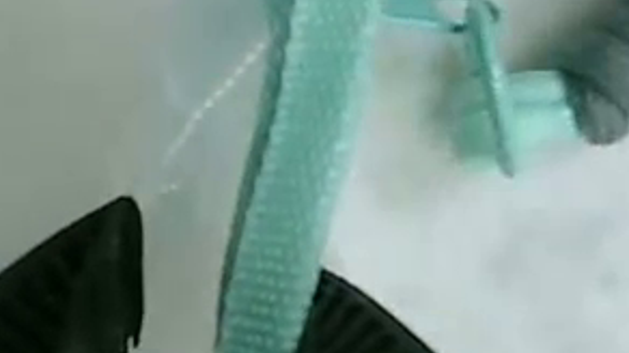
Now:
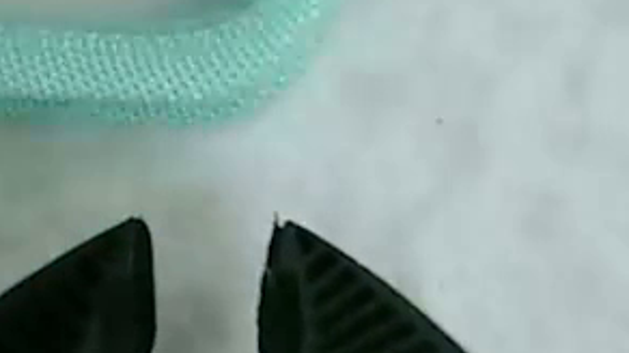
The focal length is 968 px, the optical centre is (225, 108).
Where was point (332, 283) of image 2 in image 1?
on the gripper
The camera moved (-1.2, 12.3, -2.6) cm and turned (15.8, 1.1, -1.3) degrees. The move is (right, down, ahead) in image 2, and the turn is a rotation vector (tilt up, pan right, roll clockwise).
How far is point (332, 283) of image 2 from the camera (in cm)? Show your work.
Same point in image 1: it moves with the camera, so can't triangulate
Depth ≈ 12.6 cm
